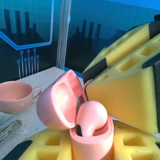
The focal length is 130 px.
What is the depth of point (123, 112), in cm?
6.6
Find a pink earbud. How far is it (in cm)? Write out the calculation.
Location: (91, 116)
Edges: (80, 126), (103, 105)
Size in the image = sqrt((103 - 80)^2 + (126 - 105)^2) = 31 px
True size: about 1.4 cm
Depth = focal length * true size / size in the image = 130 * 1.4 / 31 = 5.9 cm
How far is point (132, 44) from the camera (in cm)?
9.5
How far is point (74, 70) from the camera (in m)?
0.839
